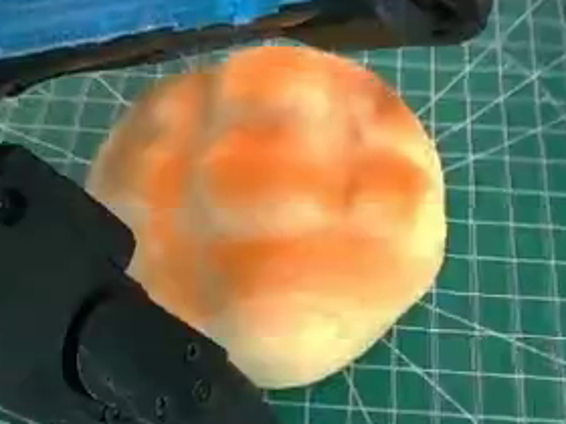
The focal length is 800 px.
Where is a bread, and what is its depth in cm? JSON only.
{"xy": [273, 178], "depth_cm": 15.0}
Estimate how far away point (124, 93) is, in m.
0.215
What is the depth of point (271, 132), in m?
0.155
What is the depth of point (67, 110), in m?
0.212
